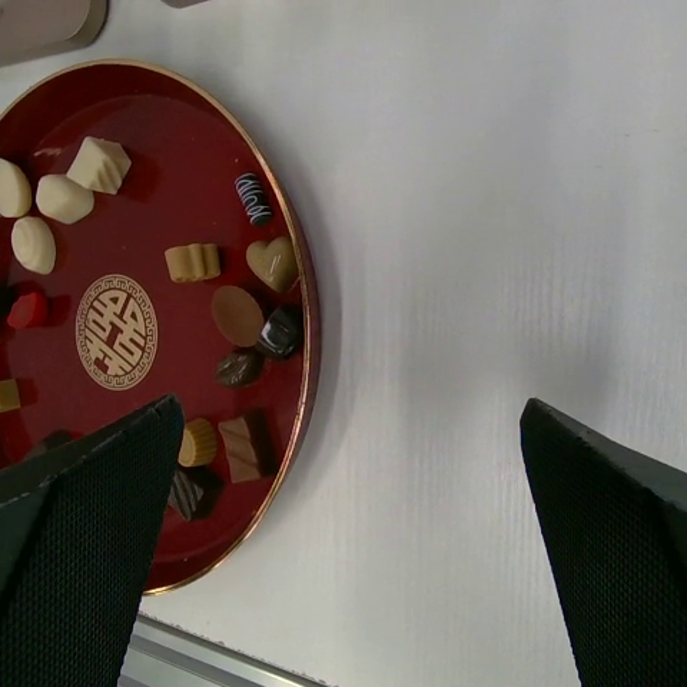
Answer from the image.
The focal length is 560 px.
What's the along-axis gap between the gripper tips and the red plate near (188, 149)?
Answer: 7.8 inches.
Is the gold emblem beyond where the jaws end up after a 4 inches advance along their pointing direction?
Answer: Yep.
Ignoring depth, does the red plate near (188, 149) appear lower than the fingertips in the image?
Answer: Nope.
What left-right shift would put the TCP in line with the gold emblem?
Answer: 5.7 inches to the left.
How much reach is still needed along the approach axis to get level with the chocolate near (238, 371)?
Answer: 3.5 inches.
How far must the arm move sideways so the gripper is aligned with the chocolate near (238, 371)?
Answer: 2.3 inches to the left.
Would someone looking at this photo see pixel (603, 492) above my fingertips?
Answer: Nope.
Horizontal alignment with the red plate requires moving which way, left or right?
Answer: Left.
